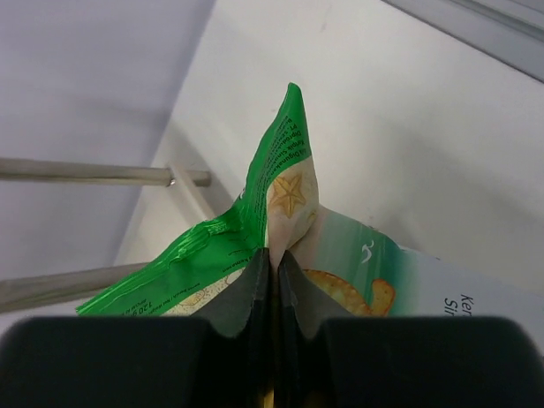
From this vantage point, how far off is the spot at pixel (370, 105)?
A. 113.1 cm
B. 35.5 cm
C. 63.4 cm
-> B
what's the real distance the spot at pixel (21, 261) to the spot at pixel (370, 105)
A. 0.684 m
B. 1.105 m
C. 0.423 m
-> A
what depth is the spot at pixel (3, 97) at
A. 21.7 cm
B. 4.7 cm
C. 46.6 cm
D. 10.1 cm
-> C
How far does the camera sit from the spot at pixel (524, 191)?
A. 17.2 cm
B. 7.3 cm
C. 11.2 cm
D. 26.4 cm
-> D
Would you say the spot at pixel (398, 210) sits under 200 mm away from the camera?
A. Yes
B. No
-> B
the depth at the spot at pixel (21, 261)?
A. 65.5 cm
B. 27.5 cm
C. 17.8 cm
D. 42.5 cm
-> A
